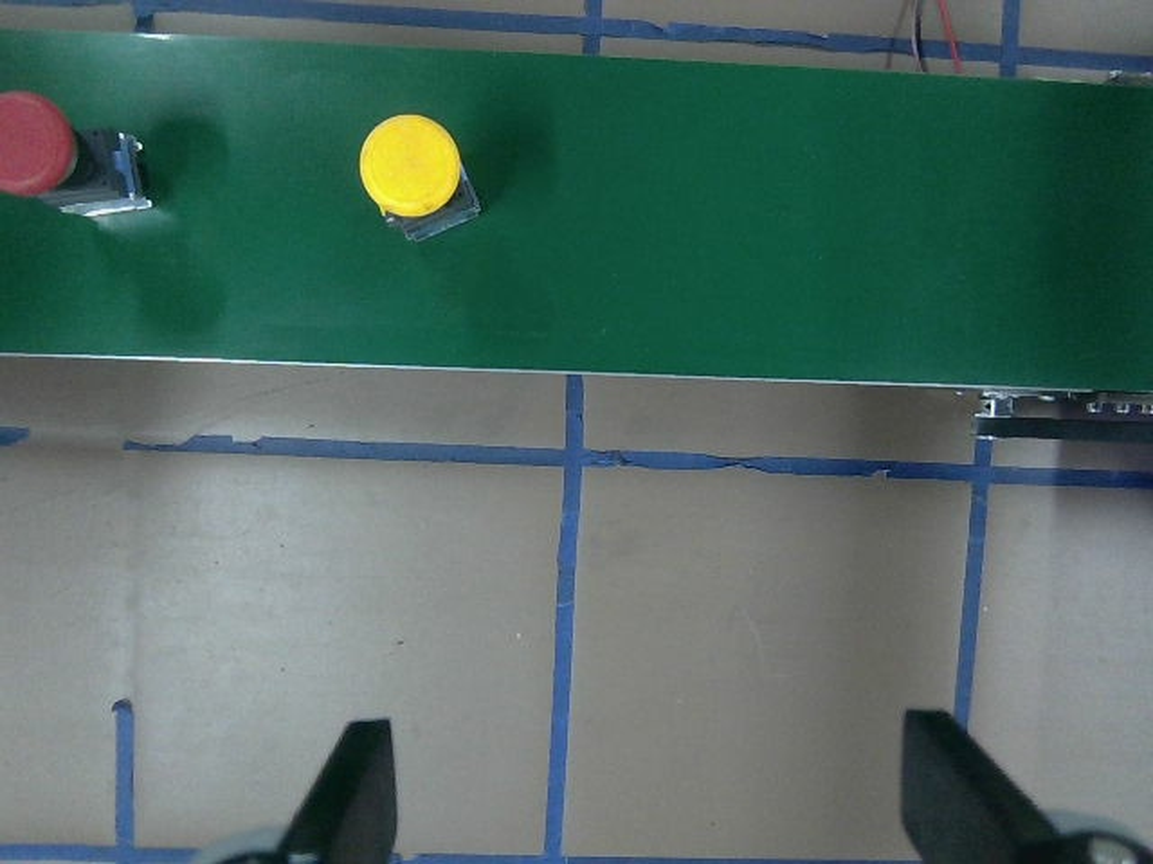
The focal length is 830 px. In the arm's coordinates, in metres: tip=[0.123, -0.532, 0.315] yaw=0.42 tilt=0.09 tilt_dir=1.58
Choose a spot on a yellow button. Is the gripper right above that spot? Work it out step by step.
Yellow button: pixel (409, 157)
Spot straight below the gripper: (583, 530)
Offset right in the image ~ -0.072 m
Offset up in the image ~ 0.169 m
Image right, in the arm's axes = (cos(yaw), sin(yaw)) = (cos(0.42), sin(0.42)) = (0.913, 0.408)
Image up, in the arm's axes = (-sin(yaw), cos(yaw)) = (-0.408, 0.913)
Move = offset right * image right + offset up * image up = -0.072 * (0.913, 0.408) + 0.169 * (-0.408, 0.913) = (-0.135, 0.125) m
Target = tip + move = (0.123, -0.532) + (-0.135, 0.125) = (-0.012, -0.407) m
Length of the move = sqrt((-0.135)**2 + 0.125**2) = 0.184 m
Lined up (within 0.02 m)? 0.184 >= 0.02, so no
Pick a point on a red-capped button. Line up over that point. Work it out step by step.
Red-capped button: pixel (38, 139)
Spot straight below the gripper: (583, 530)
Offset right in the image ~ -0.214 m
Offset up in the image ~ 0.176 m
Image right, in the arm's axes = (cos(yaw), sin(yaw)) = (cos(0.42), sin(0.42)) = (0.913, 0.408)
Image up, in the arm's axes = (-sin(yaw), cos(yaw)) = (-0.408, 0.913)
Move = offset right * image right + offset up * image up = -0.214 * (0.913, 0.408) + 0.176 * (-0.408, 0.913) = (-0.267, 0.073) m
Target = tip + move = (0.123, -0.532) + (-0.267, 0.073) = (-0.144, -0.459) m
Length of the move = sqrt((-0.267)**2 + 0.073**2) = 0.277 m
Lined up to begin with (within 0.02 m)? 0.277 >= 0.02, so no
